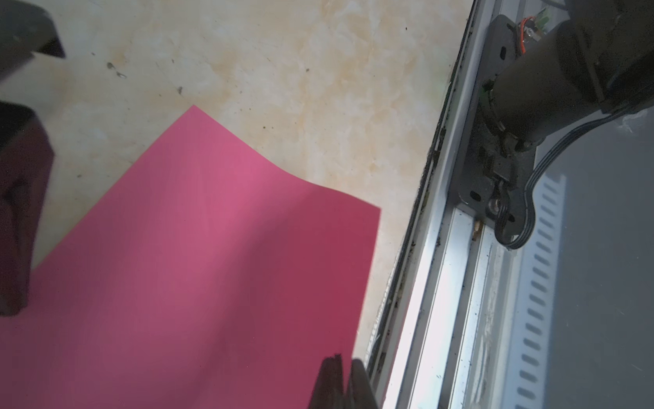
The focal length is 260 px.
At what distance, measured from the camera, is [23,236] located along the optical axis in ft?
0.308

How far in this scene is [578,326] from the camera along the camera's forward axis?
0.694 ft

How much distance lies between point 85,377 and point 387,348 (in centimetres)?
15.8

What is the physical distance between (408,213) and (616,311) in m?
0.219

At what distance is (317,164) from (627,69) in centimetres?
18.3

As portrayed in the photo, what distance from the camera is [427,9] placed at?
24.9cm

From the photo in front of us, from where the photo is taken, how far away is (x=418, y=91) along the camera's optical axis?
22.3 cm

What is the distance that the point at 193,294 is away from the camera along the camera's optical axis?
14.1 centimetres

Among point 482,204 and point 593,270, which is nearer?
point 482,204

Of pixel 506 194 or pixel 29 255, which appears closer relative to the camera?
pixel 29 255

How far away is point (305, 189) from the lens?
17.1 cm

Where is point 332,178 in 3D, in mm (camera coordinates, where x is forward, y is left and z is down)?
(180, -4, -16)

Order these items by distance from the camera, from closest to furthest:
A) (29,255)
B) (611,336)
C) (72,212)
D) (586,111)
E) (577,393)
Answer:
1. (29,255)
2. (72,212)
3. (586,111)
4. (577,393)
5. (611,336)

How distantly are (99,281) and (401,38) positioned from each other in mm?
264

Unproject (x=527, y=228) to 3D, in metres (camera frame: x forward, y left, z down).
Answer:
(0.189, -0.147, 0.016)

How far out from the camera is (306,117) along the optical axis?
184mm

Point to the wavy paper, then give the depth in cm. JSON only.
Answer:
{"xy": [202, 261], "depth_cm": 14.6}

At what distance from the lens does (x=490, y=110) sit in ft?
0.708
